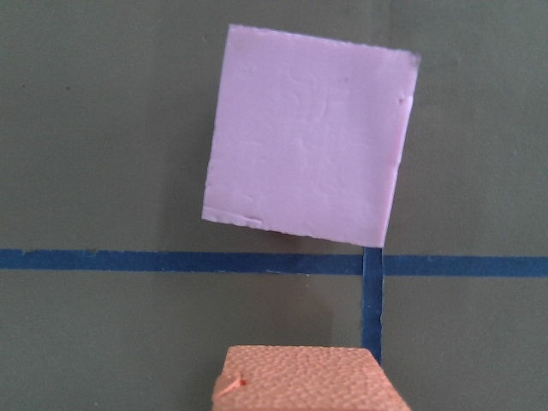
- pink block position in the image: (310, 136)
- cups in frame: no
